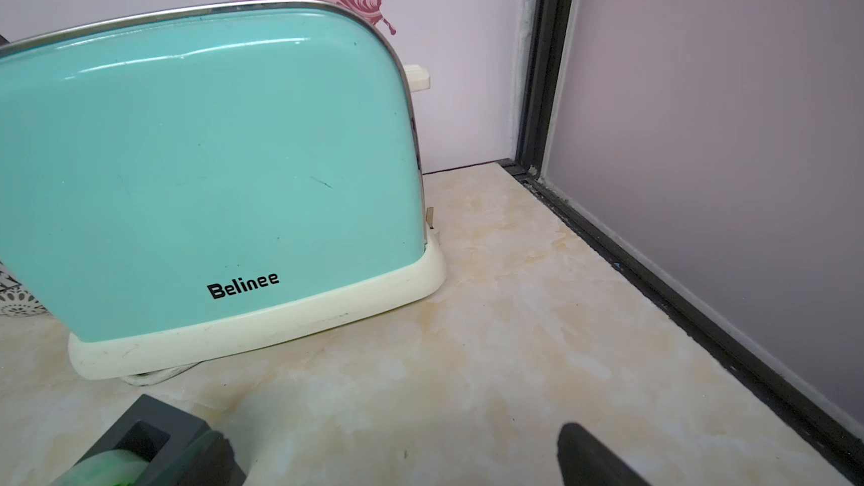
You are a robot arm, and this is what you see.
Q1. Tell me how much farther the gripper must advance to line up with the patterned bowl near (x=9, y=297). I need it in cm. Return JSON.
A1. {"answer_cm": 14.7}

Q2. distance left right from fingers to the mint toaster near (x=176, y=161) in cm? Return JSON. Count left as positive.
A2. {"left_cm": 11.7}

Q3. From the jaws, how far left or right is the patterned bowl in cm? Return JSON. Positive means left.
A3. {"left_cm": 28.9}

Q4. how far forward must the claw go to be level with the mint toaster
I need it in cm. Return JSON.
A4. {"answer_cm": 11.8}

